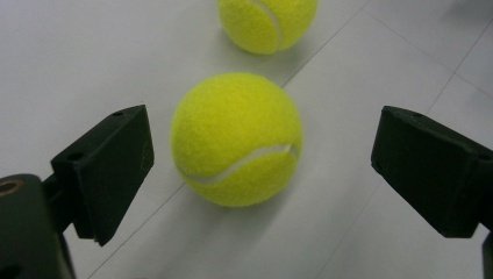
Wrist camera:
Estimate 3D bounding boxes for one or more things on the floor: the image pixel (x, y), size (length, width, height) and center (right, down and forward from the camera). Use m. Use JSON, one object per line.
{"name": "yellow tennis ball", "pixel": [236, 138], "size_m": [0.056, 0.055, 0.063], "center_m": [-0.005, 0.006, 0.129]}

